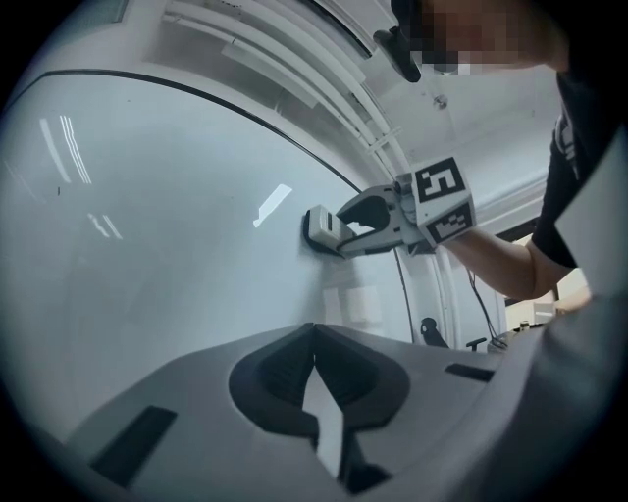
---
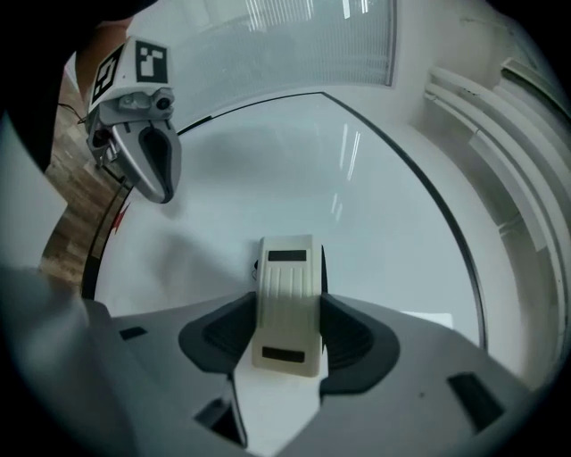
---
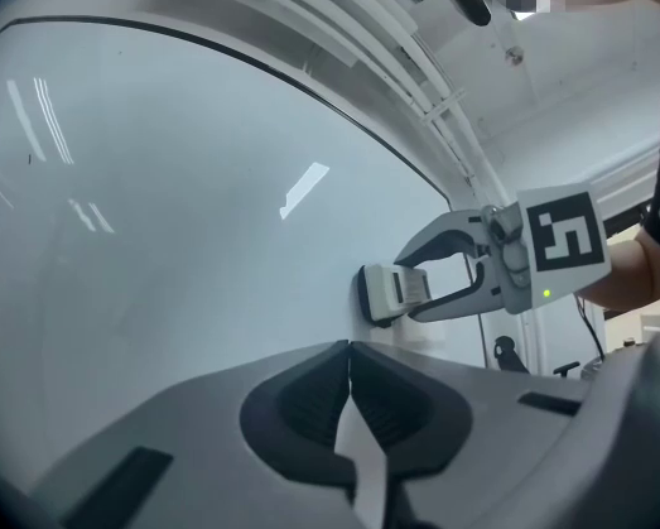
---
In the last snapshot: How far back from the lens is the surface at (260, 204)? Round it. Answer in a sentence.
I'd estimate 16 centimetres.
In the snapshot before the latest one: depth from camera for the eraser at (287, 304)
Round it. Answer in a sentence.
I'd say 9 centimetres.
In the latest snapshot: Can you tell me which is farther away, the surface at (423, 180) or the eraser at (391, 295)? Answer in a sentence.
My answer is the surface at (423, 180).
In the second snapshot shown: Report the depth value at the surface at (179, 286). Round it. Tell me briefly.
Roughly 14 centimetres from the viewpoint.
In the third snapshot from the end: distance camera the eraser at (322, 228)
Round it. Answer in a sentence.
Its depth is about 20 centimetres.
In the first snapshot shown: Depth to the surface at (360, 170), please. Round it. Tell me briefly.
Depth: 168 centimetres.
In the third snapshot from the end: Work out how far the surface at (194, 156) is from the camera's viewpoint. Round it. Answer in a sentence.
It's 14 centimetres away.
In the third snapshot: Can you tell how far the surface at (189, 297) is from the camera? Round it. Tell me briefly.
Around 12 centimetres.
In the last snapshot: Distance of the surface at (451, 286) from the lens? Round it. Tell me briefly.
Roughly 36 centimetres.
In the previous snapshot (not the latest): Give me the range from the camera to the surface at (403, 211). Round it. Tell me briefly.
About 14 centimetres.
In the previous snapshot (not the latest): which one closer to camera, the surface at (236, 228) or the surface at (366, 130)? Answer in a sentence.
The surface at (236, 228) is in front.
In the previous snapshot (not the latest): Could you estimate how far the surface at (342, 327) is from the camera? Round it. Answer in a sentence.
Its depth is about 6 centimetres.
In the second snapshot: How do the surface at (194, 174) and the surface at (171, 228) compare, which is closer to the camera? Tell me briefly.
Going with the surface at (171, 228).
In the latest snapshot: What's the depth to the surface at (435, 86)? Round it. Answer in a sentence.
The depth is 88 centimetres.
